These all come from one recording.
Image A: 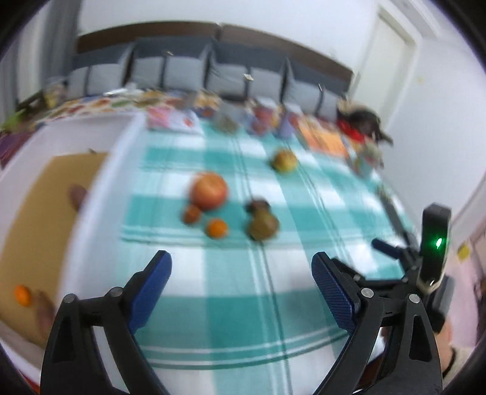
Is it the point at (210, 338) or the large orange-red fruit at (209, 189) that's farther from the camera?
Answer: The large orange-red fruit at (209, 189)
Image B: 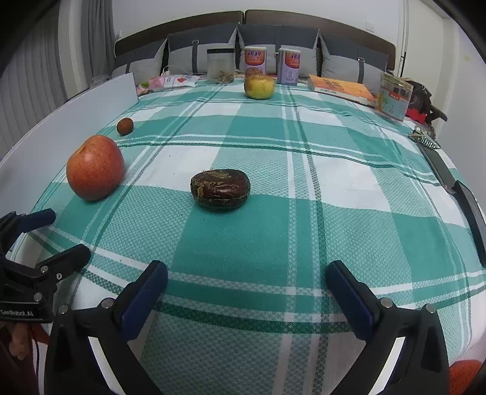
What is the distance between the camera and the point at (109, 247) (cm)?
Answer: 11.4 centimetres
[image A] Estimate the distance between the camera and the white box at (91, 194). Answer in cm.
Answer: 16.4 centimetres
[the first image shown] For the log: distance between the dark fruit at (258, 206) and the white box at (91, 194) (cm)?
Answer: 25.6 centimetres
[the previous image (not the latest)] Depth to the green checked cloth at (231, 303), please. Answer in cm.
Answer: 21.6 centimetres
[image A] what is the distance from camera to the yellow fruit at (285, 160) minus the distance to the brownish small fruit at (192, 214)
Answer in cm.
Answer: 14.5 centimetres
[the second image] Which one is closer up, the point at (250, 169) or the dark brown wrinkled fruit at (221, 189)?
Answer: The dark brown wrinkled fruit at (221, 189)
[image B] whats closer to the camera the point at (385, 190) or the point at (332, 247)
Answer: The point at (332, 247)
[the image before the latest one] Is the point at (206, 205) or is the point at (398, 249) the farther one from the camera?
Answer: The point at (206, 205)
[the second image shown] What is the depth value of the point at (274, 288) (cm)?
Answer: 10.0 centimetres
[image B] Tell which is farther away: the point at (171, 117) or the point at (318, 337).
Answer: The point at (171, 117)
